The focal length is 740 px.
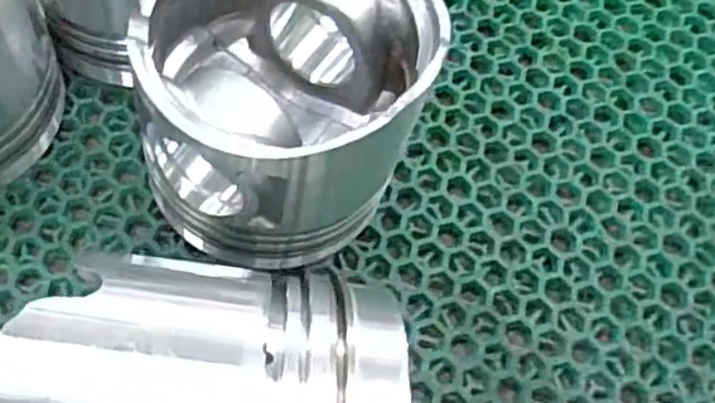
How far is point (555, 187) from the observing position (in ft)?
1.008

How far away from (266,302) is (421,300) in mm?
105

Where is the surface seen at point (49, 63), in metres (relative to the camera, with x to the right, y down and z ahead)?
(-0.112, -0.051, 0.258)

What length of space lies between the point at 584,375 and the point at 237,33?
0.569 ft

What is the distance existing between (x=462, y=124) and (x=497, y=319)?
0.083 metres

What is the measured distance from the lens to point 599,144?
1.052ft

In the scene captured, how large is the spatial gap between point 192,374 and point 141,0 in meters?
0.116

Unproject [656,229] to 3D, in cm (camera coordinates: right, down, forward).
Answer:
(11.2, 1.1, 30.7)

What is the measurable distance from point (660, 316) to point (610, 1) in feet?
0.485

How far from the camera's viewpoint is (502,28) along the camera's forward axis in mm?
341

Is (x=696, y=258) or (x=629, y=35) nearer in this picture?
(x=696, y=258)

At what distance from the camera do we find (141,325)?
0.538 feet

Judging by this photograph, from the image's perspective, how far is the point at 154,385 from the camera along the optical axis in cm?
15.5

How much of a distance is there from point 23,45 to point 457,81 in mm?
175

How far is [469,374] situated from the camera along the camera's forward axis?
0.880ft

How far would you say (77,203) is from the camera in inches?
10.57

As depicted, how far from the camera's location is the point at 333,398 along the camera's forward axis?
0.162 m

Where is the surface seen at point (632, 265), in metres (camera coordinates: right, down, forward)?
(0.101, 0.024, 0.297)

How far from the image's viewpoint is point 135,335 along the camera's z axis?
161 mm
